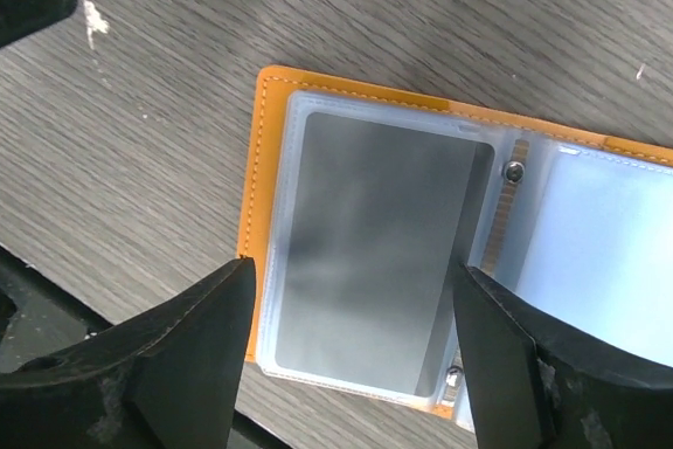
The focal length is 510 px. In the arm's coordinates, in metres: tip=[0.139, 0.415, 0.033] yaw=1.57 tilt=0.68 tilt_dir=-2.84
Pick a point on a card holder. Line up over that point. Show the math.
Card holder: pixel (643, 237)
Going straight down, the gripper lands at: (354, 269)
Offset right in the picture ≈ 0.080 m
Offset up in the picture ≈ 0.015 m
Picture right, in the arm's axes = (cos(yaw), sin(yaw)) = (cos(1.57), sin(1.57)) = (0.001, 1.000)
Picture up, in the arm's axes = (-sin(yaw), cos(yaw)) = (-1.000, 0.001)
Move = offset right * picture right + offset up * picture up = 0.080 * (0.001, 1.000) + 0.015 * (-1.000, 0.001) = (-0.015, 0.080) m
Target = tip + move = (0.139, 0.415) + (-0.015, 0.080) = (0.124, 0.495) m
Length of the move = sqrt((-0.015)^2 + 0.080^2) = 0.081 m
Lined up before moving (within 0.02 m)? 0.081 >= 0.02, so no
